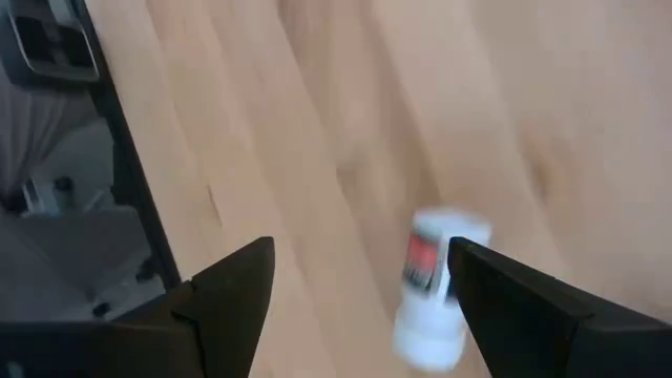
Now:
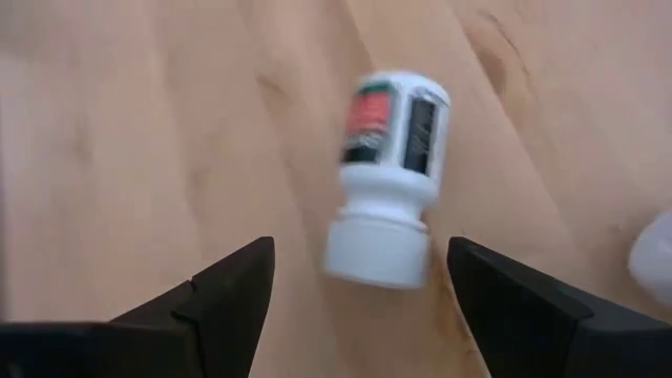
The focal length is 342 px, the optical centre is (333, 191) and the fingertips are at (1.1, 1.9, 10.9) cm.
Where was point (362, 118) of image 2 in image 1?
[417, 259]
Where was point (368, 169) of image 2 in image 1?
[421, 302]
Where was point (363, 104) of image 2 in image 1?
[418, 247]
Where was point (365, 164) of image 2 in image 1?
[419, 295]
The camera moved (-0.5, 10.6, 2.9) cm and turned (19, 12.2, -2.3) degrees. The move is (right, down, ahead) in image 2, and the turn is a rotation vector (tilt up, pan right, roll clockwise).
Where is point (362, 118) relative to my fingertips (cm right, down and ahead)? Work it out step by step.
Same point in image 1: (417, 259)
Lens distortion: small
With the camera's turn undone = (417, 259) rotated by (-19, -12.2, 2.3) degrees = (342, 389)
Disparity in y = 389 - 118 = 271 px
Pixels from centre = 389 - 191 = 198 px
Depth = (focal length · move down - pixels from centre · move ahead) / disparity = (342 · 10.6 - 198 · 2.9) / 271 = (3625.2 - 574.2) / 271 = 3051 / 271 = 11.3 cm
Right of the camera = (x - centre x) · depth / focal length = (362 - 333) · 11.3 / 342 = 1.0 cm
Down from the camera = (y - centre y) · depth / focal length = (118 - 191) · 11.3 / 342 = -2.4 cm
From the fingertips = (right, down, depth) - fingertips = (1.0, -2.4, 11.3) - (1.1, 1.9, 10.9) = (-0.1, -4.3, 0.4) cm
Between the fingers? no
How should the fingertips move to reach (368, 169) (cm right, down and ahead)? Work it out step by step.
Same point in image 1: (421, 302)
Lens distortion: small
With the camera's turn undone = (421, 302) rotated by (-19, -12.2, 2.3) degrees = (347, 445)
Disparity in y = 445 - 169 = 276 px
Pixels from centre = 445 - 191 = 254 px
Depth = (focal length · move down - pixels from centre · move ahead) / disparity = (342 · 10.6 - 254 · 2.9) / 276 = (3625.2 - 736.6) / 276 = 2888.6 / 276 = 10.5 cm
Right of the camera = (x - centre x) · depth / focal length = (368 - 333) · 10.5 / 342 = 1.1 cm
Down from the camera = (y - centre y) · depth / focal length = (169 - 191) · 10.5 / 342 = -0.7 cm
From the fingertips = (right, down, depth) - fingertips = (1.1, -0.7, 10.5) - (1.1, 1.9, 10.9) = (0.0, -2.6, -0.4) cm
Between the fingers? no
